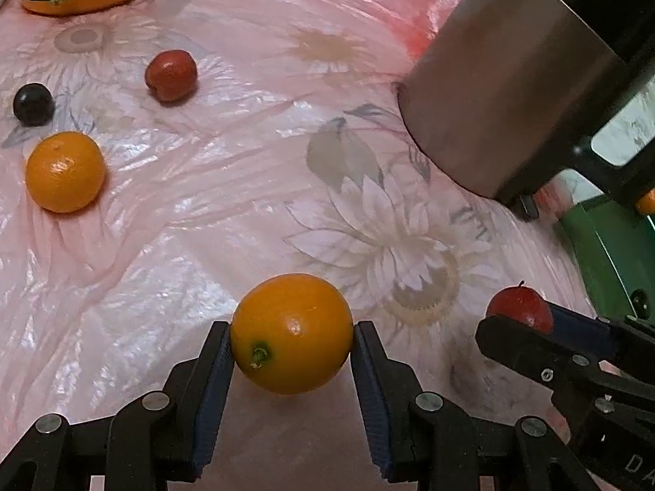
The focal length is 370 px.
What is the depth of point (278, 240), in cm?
17.8
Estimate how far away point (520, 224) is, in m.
0.239
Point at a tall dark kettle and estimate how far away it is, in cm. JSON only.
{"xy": [518, 86], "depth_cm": 18.0}
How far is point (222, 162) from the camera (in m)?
0.195
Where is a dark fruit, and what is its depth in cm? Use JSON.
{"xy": [34, 108], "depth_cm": 17.6}
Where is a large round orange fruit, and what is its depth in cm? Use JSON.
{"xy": [292, 329], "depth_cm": 10.0}
